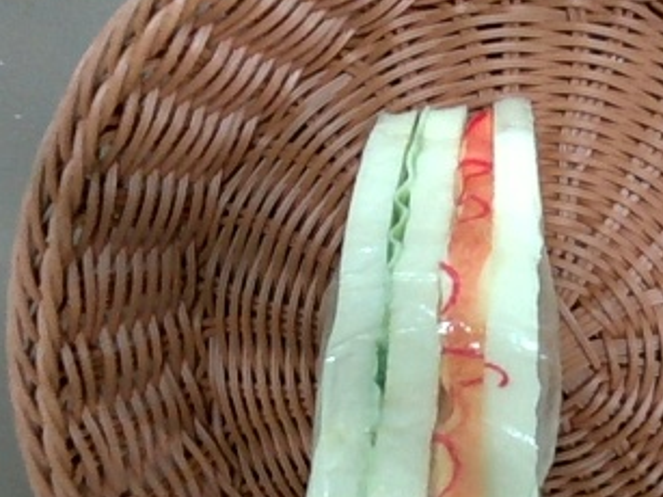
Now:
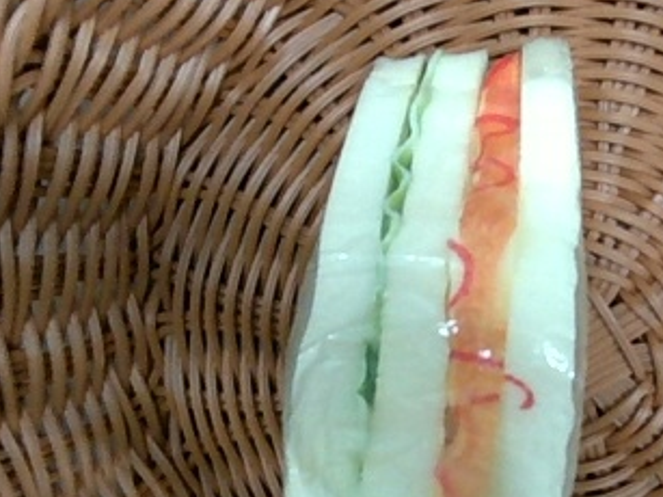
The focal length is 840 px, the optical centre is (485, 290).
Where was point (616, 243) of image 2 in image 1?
[575, 258]
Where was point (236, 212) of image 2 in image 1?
[266, 236]
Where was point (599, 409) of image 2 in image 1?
[564, 394]
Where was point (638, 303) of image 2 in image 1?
[593, 307]
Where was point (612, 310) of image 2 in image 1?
[572, 313]
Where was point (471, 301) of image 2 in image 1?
[458, 308]
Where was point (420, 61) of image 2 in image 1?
[413, 115]
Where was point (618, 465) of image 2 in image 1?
[581, 440]
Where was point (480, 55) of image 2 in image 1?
[461, 110]
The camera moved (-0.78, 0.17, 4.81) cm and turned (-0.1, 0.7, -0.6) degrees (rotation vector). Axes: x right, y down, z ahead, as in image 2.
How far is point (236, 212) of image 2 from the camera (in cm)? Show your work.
In image 1: (266, 236)
Lens distortion: small
Without the rotation = (266, 236) rotated by (0.1, -0.7, 0.6) degrees = (256, 232)
Parallax in x = 256 - 236 = 20 px
Pixels from centre = 256 - 485 = -229 px
Depth = (focal length * move right - pixels from centre * move ahead) / parallax = (840 * (-0.78) - (-229) * 4.81) / 20 = (-655.2 - (-1101.49)) / 20 = 446.29 / 20 = 22.3 cm
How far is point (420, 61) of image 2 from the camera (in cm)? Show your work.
In image 1: (413, 115)
Lens distortion: small
Without the rotation = (413, 115) rotated by (0.1, -0.7, 0.6) degrees = (404, 112)
Parallax in y = 112 - 61 = 51 px
Pixels from centre = 112 - 290 = -178 px
Depth = (focal length * move down - pixels from centre * move ahead) / parallax = (840 * 0.17 - (-178) * 4.81) / 51 = (142.8 - (-856.18)) / 51 = 998.98 / 51 = 19.6 cm
